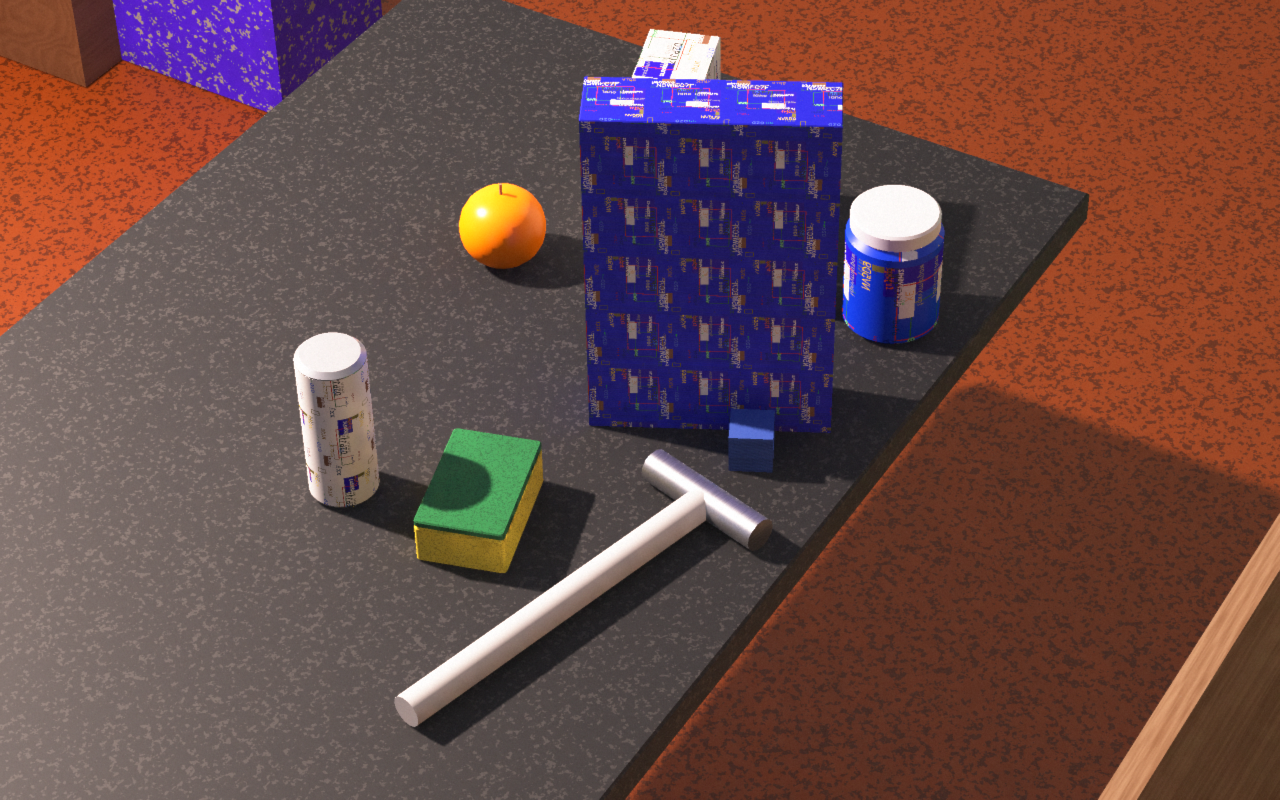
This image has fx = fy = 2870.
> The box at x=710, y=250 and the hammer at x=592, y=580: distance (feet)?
around 0.8 feet
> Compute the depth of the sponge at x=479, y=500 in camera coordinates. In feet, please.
around 6.9 feet
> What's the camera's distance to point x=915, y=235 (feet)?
around 7.3 feet
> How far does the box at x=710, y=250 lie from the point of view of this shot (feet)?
around 6.9 feet
